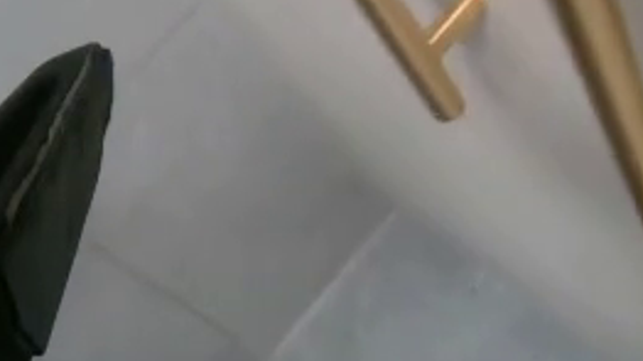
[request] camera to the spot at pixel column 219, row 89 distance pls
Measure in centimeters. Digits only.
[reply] 69.0
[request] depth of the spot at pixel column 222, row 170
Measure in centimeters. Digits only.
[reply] 74.0
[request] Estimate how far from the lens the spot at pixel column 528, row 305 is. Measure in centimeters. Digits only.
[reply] 80.1
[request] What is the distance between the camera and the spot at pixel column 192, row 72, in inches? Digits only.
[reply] 26.3
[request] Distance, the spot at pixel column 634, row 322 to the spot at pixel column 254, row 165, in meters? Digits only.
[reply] 0.382
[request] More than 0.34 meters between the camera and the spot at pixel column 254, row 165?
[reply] Yes.
